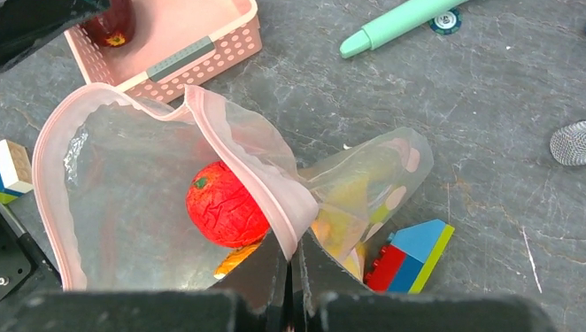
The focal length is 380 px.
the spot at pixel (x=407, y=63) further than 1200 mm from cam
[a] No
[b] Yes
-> [a] No
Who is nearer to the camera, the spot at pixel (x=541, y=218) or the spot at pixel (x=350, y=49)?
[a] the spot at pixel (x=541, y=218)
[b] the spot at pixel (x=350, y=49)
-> [a] the spot at pixel (x=541, y=218)
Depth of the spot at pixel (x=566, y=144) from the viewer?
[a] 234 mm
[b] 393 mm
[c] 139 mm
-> [b] 393 mm
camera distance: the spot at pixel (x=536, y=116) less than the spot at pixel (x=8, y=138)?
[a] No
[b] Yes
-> [b] Yes
